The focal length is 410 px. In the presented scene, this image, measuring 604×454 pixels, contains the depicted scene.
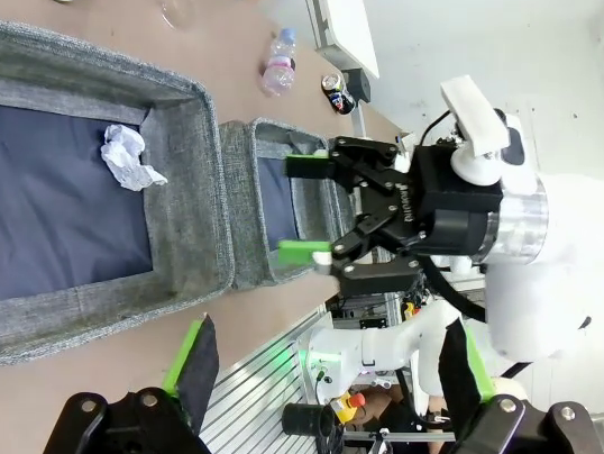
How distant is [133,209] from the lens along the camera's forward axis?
40.6 centimetres

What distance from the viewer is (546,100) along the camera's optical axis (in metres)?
3.118

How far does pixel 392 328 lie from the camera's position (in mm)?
999

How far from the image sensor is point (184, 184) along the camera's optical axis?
44.0 centimetres

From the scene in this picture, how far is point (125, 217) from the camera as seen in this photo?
396 mm

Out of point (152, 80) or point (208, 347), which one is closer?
point (208, 347)

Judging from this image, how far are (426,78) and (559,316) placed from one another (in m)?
3.682

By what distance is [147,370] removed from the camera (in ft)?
1.303

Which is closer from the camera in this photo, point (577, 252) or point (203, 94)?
point (577, 252)

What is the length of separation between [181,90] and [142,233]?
155 millimetres

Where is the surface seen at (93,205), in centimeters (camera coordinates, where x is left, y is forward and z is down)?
(20.1, 36.0, -2.1)

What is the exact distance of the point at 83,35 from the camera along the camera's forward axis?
35.8 centimetres

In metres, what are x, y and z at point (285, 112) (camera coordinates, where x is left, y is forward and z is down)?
(0.033, 0.787, -0.225)

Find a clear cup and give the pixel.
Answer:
(177,1)

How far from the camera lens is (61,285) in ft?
1.032

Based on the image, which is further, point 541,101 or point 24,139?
point 541,101

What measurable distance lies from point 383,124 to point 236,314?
2.123 meters

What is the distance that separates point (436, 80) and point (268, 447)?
3558 mm
